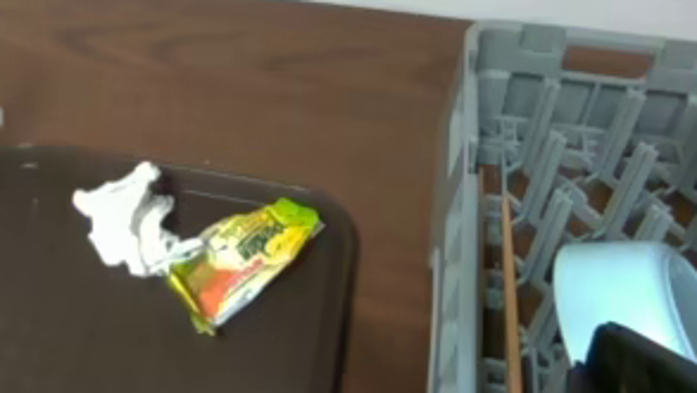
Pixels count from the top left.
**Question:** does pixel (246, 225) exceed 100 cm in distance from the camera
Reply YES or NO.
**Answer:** NO.

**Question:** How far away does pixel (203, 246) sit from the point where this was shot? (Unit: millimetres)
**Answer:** Its depth is about 528 mm.

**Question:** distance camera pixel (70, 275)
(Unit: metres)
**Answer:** It's 0.518 m away.

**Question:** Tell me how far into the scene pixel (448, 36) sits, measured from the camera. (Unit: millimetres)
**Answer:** The camera is 735 mm from pixel (448, 36).

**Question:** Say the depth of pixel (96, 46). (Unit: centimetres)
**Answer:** Roughly 69.1 cm.

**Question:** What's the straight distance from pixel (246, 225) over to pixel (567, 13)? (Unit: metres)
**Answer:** Straight line: 0.377 m.

